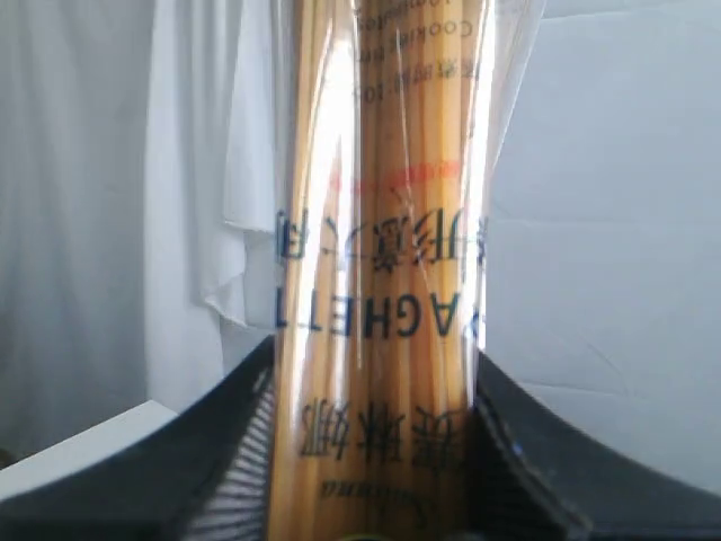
How far back from the lens is the spot at (x=309, y=517), in m? Just the number. 0.090
distance from camera to the spot at (x=555, y=444), in m? Just the number. 0.074
Could you figure out which of the spot at (x=453, y=240) and the spot at (x=125, y=72) is farther away? spot at (x=125, y=72)
Estimate the distance that separates the spot at (x=555, y=444) and the spot at (x=198, y=205). Use m. Just the number. 1.044
How big is the depth gap between the spot at (x=198, y=205) and the spot at (x=451, y=418), in m? Just the number. 0.969
What's the range from the camera to the spot at (x=347, y=497), in m? Just the number. 0.092
